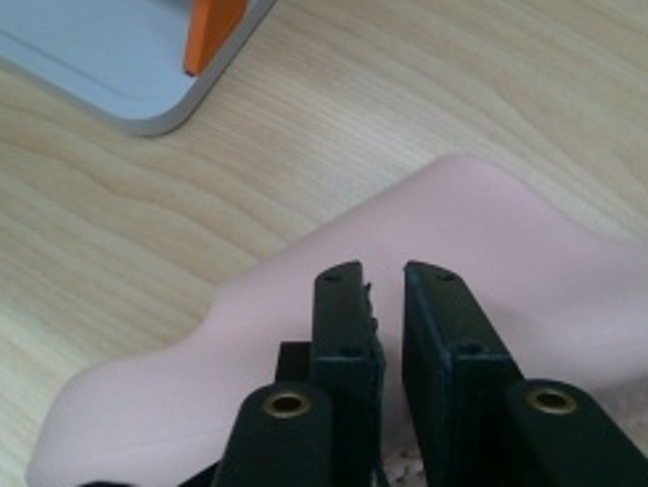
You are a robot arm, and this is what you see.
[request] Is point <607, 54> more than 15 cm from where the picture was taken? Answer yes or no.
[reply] Yes.
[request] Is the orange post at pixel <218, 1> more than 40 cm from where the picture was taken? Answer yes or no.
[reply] No.
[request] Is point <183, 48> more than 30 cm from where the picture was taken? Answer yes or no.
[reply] No.
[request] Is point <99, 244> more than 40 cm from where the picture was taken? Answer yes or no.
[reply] No.
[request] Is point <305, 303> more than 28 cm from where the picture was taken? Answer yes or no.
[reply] No.
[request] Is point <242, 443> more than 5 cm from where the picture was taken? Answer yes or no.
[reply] Yes.
